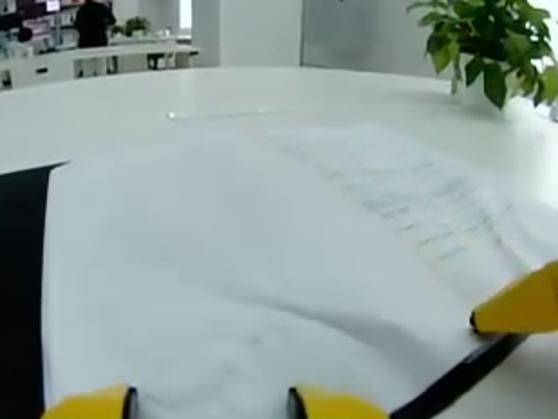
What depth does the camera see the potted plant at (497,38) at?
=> It's 67.1cm away.
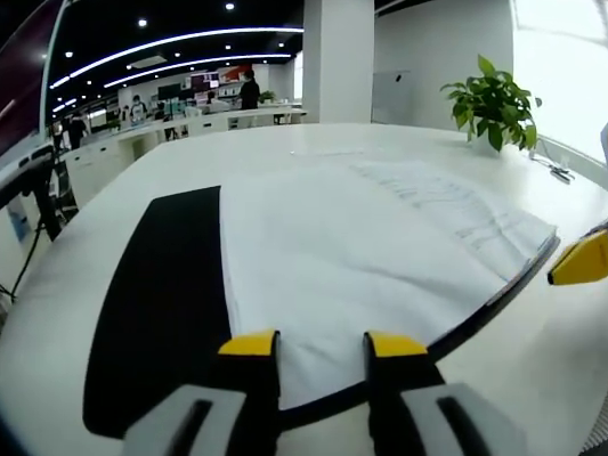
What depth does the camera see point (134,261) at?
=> It's 18.3cm away.
